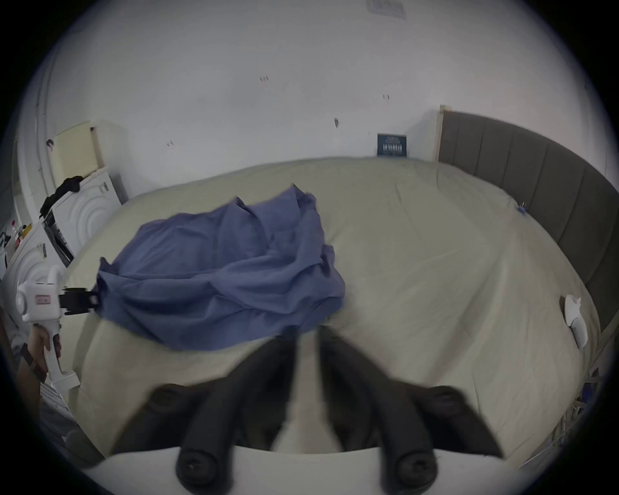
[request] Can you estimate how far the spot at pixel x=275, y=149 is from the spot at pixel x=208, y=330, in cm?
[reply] approximately 93.2 cm
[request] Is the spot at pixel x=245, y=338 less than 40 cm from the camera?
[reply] yes
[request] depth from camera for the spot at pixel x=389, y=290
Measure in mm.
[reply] approximately 224 mm
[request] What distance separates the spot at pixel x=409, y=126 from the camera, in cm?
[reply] approximately 76.9 cm
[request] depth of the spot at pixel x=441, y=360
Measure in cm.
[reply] approximately 14.2 cm
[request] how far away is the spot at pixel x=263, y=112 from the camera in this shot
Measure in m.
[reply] approximately 0.744 m
